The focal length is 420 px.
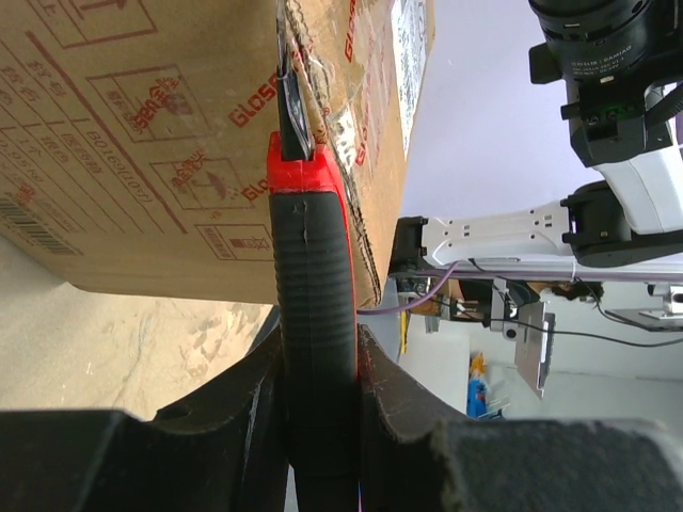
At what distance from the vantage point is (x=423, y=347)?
320.9 cm

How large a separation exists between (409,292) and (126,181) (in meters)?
1.027

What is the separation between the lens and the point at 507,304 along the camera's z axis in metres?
1.017

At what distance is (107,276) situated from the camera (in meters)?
0.210

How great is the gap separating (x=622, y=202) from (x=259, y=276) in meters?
0.383

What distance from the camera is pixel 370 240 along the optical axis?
15.2 cm

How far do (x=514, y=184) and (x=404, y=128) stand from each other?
0.731 meters

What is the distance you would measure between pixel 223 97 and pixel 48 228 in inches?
5.16

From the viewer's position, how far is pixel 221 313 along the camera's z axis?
38.5cm

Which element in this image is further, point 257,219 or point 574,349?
point 574,349

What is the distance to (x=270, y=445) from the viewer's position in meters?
0.089

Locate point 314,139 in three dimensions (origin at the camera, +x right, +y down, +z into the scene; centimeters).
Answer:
(-0.8, -2.6, 9.2)

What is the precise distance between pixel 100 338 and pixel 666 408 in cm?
358.6

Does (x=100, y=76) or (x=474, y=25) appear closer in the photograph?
(x=100, y=76)

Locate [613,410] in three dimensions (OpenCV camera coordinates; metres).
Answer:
(1.828, 1.041, 2.840)

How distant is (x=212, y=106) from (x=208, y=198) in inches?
1.55

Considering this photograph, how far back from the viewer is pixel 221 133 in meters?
0.118

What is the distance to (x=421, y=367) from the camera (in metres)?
3.070

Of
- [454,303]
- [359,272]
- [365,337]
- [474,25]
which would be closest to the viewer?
[365,337]

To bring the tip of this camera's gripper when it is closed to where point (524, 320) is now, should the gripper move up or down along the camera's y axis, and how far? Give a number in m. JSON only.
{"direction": "down", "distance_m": 0.115}

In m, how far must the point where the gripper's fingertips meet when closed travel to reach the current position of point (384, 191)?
0.059

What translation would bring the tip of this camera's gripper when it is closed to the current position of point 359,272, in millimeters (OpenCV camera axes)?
(12, -19, 15)

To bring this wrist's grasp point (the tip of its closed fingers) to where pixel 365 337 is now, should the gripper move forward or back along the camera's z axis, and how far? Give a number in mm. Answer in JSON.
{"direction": "back", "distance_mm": 29}

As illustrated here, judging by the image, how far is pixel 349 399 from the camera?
0.096 meters

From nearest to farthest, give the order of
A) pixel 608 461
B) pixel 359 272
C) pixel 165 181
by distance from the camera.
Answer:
pixel 608 461
pixel 165 181
pixel 359 272

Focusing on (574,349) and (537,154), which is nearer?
(537,154)

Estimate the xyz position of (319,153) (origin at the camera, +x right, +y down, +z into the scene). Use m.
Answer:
(-0.006, -0.023, 0.091)
